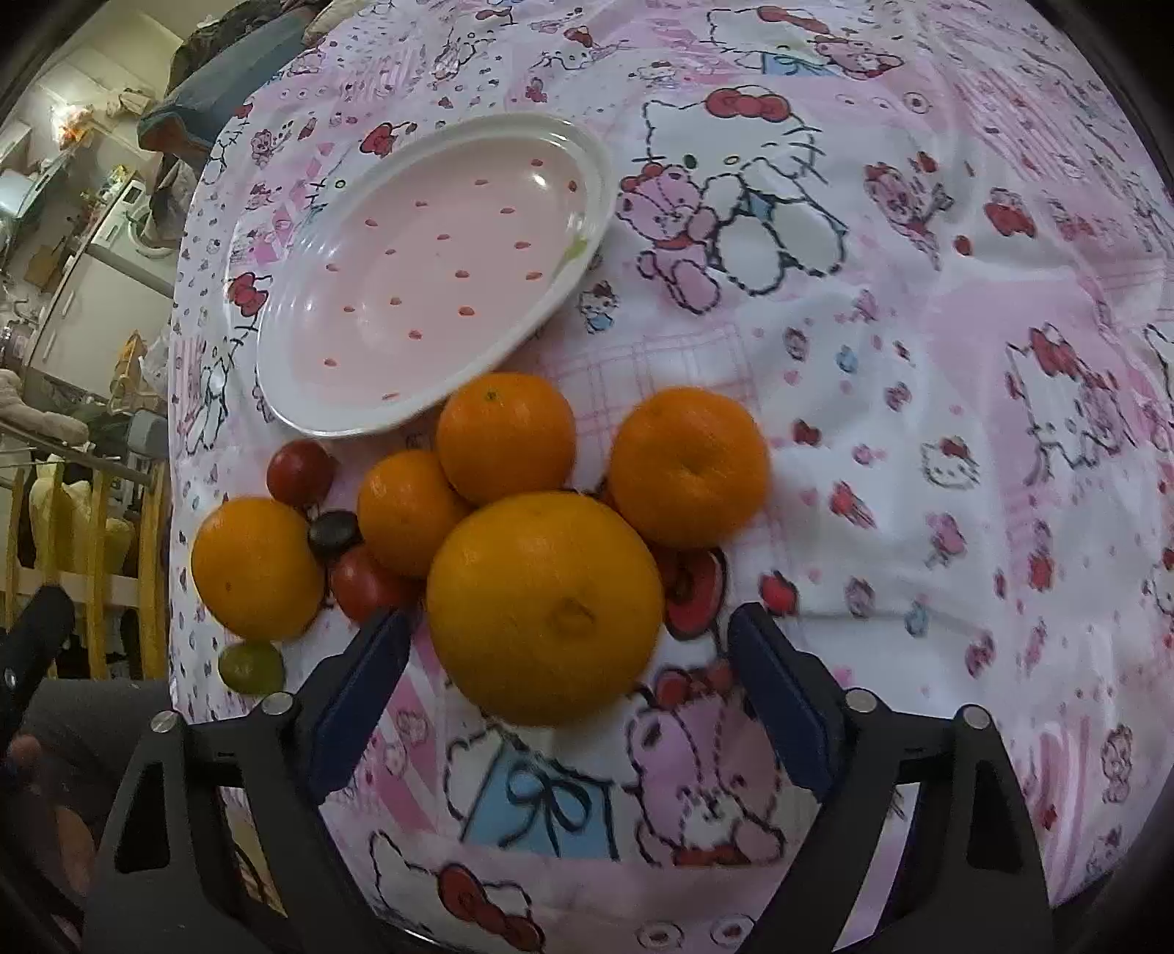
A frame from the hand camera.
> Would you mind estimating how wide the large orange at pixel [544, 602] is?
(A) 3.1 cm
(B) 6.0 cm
(B) 6.0 cm
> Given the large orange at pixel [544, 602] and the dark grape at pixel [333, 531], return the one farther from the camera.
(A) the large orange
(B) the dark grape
(B) the dark grape
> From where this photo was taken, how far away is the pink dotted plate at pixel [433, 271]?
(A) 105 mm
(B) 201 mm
(B) 201 mm
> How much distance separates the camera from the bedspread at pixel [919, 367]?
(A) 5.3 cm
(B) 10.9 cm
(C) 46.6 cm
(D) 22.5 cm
(B) 10.9 cm
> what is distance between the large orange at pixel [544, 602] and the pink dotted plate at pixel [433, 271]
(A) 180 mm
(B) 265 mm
(A) 180 mm
